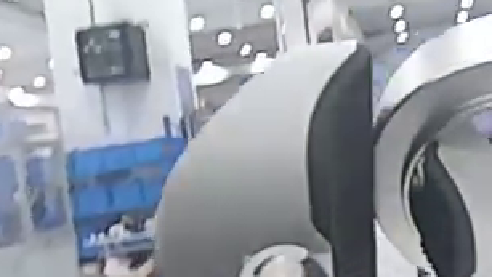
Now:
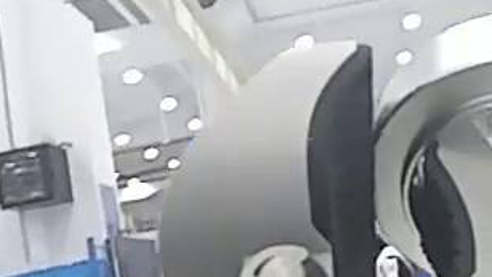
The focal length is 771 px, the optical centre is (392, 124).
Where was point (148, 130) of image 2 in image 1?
[222, 15]
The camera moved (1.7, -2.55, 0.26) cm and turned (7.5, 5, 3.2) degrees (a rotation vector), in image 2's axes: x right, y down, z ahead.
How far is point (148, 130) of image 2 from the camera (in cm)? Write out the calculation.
In image 1: (222, 15)
Lens distortion: small
Corrected for the turn = (222, 15) rotated by (-7.5, -5, -3.2) degrees = (149, 127)
Disparity in y = 127 - 130 = -3 px, too small to triangulate
Depth by eye ≈ 915.9 cm
